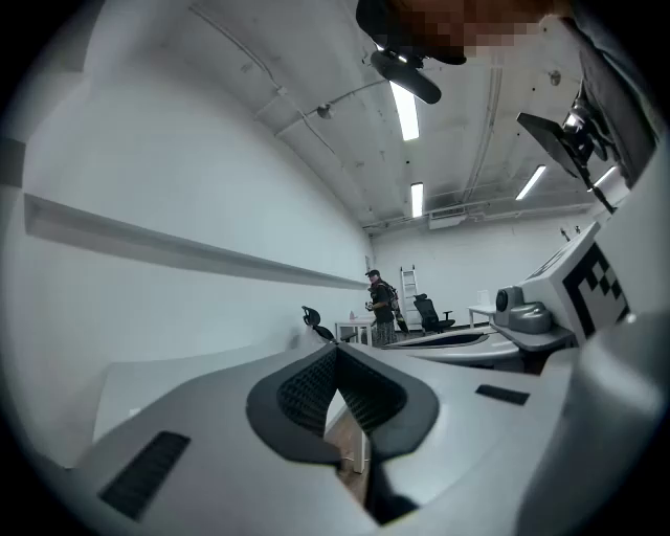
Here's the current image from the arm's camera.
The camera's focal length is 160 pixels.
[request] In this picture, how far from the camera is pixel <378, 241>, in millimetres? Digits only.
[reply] 4255
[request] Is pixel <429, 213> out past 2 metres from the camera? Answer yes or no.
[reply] Yes
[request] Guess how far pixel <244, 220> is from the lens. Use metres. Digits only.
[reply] 1.080
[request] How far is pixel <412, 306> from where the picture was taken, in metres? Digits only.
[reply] 3.539
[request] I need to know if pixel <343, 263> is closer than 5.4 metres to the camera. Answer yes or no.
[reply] Yes
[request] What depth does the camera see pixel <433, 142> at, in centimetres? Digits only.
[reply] 177.4
